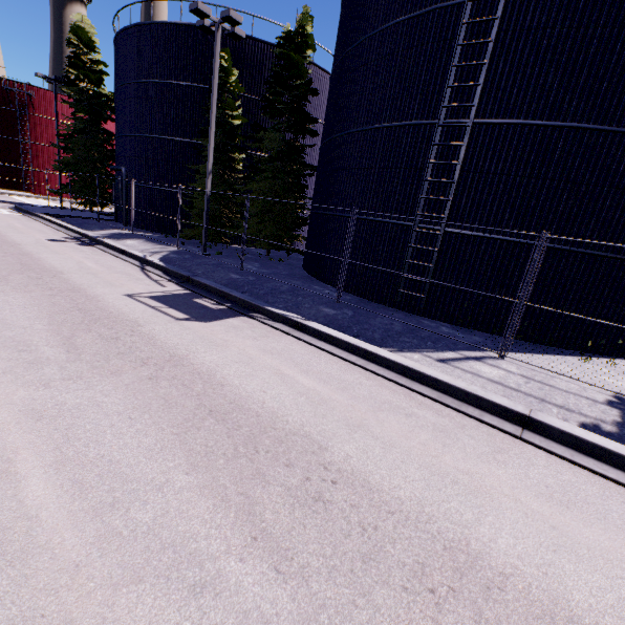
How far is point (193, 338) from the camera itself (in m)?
6.95

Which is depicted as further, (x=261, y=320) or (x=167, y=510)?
(x=261, y=320)

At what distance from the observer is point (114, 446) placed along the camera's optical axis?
3679 millimetres

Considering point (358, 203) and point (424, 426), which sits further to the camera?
point (358, 203)

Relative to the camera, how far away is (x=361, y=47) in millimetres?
12800

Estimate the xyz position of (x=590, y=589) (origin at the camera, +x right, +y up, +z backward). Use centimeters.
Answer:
(248, -247, -292)

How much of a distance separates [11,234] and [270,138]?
42.6ft

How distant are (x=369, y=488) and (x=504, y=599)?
1422 mm

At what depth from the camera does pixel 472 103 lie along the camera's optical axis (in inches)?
394

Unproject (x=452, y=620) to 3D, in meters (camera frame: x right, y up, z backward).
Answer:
(1.07, -2.35, -2.50)

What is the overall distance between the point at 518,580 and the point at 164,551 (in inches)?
120

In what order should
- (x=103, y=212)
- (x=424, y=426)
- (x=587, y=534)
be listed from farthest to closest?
(x=103, y=212)
(x=424, y=426)
(x=587, y=534)

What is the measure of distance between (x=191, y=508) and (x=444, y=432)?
3664 mm

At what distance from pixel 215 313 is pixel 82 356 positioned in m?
3.59

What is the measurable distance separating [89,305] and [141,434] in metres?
5.28

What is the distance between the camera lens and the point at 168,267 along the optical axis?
12.0m

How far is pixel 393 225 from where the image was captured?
11.9m

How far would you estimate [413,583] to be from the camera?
2.72 metres

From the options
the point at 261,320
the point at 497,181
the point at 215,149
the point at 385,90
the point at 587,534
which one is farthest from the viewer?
the point at 215,149

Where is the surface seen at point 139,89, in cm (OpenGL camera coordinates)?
(-1106, 1426, -2191)

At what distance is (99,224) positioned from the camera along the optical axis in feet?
74.8

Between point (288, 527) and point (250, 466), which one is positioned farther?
point (250, 466)

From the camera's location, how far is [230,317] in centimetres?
865
